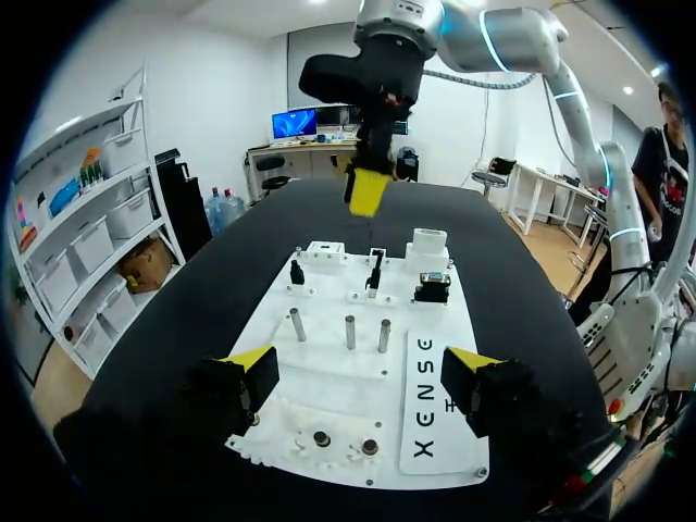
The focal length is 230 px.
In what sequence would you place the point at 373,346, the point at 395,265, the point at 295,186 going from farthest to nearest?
the point at 295,186 → the point at 395,265 → the point at 373,346

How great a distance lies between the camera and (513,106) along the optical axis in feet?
5.588

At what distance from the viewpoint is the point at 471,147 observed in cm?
230.0

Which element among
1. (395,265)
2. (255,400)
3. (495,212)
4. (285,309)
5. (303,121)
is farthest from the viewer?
(303,121)

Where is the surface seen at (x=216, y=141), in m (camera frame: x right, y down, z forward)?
(-1.434, -1.255, 1.744)

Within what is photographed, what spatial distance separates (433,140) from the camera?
238.5 cm

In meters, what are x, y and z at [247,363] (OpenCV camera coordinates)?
(-0.046, 0.041, 0.081)

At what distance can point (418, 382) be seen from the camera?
0.587 feet

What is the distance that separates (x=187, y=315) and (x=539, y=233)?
2.979 m

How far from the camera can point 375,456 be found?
12.3cm

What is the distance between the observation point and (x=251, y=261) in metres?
0.354

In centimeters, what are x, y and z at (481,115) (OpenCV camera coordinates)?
(148.3, -181.7, 204.0)

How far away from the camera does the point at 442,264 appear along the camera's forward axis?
0.981ft

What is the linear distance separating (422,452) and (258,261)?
0.346 meters

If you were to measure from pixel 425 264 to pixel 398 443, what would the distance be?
22.7cm

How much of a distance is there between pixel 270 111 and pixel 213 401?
3.371 metres

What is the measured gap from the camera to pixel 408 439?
0.135 m

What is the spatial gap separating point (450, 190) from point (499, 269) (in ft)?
1.524

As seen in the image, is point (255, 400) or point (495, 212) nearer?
point (255, 400)

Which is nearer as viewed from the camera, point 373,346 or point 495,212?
point 373,346

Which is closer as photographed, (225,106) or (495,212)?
(495,212)

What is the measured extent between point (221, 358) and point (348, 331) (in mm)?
144

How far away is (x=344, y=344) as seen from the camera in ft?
0.701
